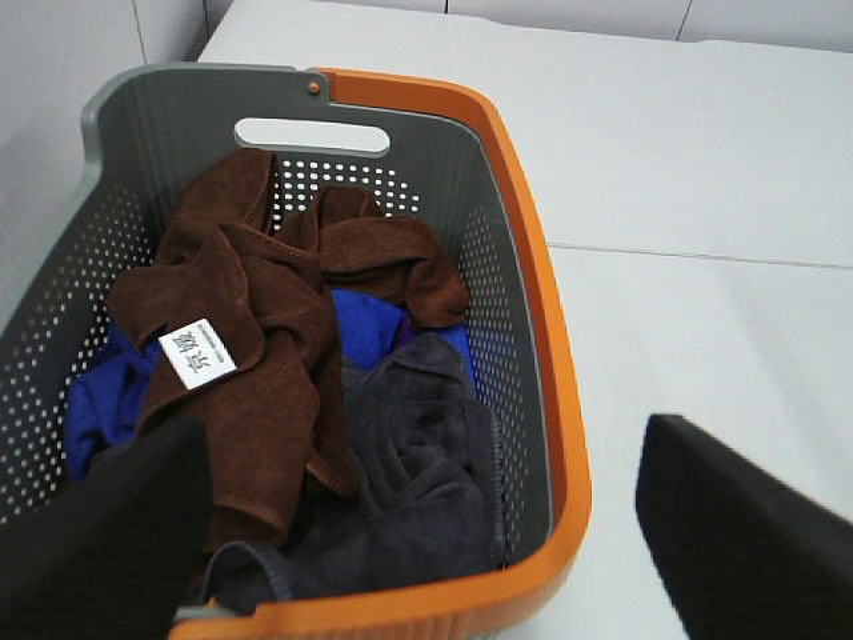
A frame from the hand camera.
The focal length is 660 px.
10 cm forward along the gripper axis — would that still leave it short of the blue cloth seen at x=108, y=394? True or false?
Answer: True
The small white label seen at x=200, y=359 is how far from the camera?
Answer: Around 34.7 cm
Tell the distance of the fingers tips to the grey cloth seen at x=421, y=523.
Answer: Around 21.0 cm
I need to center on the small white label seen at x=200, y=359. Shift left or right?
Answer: Left
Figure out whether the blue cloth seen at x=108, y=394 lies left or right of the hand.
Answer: Left
